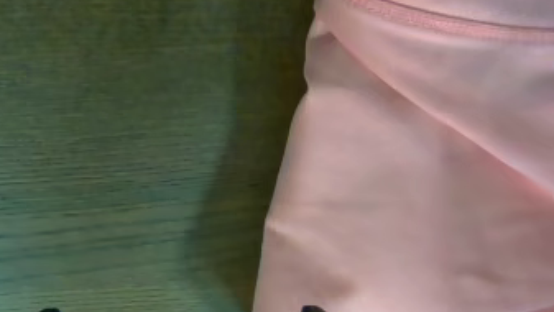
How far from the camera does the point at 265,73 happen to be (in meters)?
0.198

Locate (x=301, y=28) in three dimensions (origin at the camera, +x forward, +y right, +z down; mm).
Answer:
(194, 8, -46)

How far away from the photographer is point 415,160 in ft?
0.597

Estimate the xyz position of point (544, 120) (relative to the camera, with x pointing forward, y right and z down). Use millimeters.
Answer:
(173, 78, -11)

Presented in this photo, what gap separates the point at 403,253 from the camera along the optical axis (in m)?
0.190

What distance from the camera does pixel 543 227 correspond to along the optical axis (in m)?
0.190

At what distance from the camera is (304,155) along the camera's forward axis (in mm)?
182

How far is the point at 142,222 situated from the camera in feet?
0.690

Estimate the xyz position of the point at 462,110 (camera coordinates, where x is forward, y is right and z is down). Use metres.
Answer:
(0.174, 0.055, -0.014)

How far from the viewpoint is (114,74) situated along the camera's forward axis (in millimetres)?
182

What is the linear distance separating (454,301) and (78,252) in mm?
141

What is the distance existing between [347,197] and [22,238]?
0.412ft

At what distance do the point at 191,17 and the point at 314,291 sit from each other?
0.105m

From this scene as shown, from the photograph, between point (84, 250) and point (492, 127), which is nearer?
point (492, 127)

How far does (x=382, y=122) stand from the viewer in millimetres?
178

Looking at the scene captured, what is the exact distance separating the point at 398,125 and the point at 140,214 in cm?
10.3

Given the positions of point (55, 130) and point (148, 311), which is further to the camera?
point (148, 311)

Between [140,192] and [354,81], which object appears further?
[140,192]

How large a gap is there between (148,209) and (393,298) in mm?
96

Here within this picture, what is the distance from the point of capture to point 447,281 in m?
0.193

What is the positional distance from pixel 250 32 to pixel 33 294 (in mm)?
139

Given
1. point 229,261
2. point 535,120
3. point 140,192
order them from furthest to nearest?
1. point 229,261
2. point 140,192
3. point 535,120

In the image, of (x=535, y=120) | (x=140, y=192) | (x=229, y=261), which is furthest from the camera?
(x=229, y=261)
